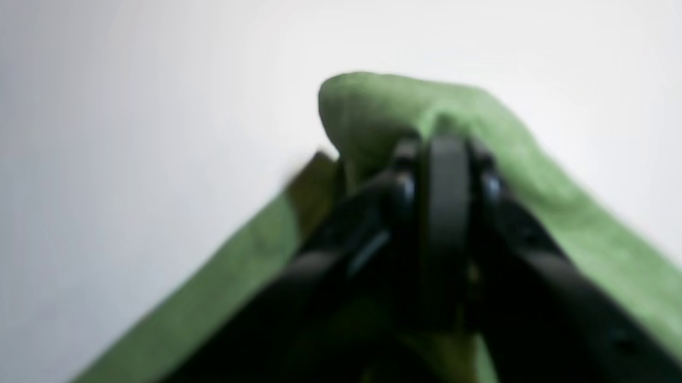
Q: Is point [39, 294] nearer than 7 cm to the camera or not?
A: no
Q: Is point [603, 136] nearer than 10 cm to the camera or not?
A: no
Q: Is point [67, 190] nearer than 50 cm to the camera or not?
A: yes
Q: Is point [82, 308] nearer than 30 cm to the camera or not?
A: yes
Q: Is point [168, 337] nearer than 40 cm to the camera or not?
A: yes
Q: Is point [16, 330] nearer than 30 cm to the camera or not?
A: yes
